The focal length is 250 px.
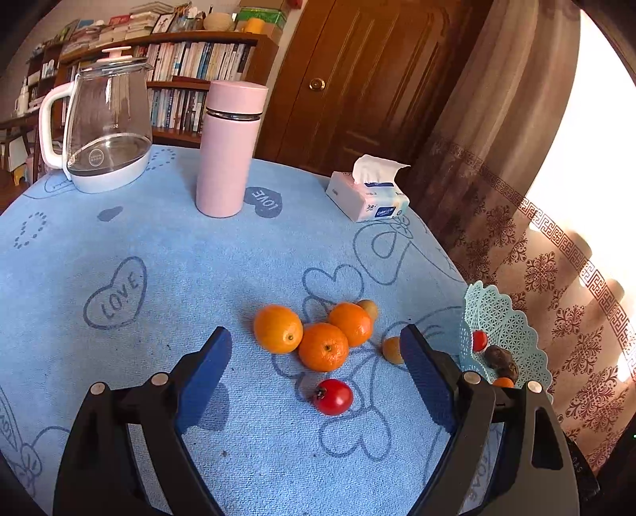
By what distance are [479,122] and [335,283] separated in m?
0.885

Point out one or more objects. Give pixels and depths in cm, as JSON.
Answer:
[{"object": "blue tablecloth", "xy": [167, 246], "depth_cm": 21.9}]

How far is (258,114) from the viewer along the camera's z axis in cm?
22.0

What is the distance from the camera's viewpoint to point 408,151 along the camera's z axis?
113.5cm

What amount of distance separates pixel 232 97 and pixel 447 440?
39.0 cm

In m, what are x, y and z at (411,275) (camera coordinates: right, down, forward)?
(0.135, 0.019, 0.326)

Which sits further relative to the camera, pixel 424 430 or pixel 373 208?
pixel 373 208

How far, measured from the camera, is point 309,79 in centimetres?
93.8

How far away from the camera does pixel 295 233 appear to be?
0.307 meters

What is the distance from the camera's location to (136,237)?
0.683 feet

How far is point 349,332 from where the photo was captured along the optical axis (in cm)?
19.7

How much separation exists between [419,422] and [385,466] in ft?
0.183

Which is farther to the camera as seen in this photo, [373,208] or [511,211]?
[511,211]

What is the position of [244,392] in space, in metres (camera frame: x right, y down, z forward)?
(-0.052, 0.096, 0.155)

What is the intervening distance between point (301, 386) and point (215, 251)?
0.519 feet

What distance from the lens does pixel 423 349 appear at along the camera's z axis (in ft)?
0.287

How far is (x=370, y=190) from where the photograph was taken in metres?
0.372

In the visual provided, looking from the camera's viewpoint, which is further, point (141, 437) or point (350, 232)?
point (350, 232)
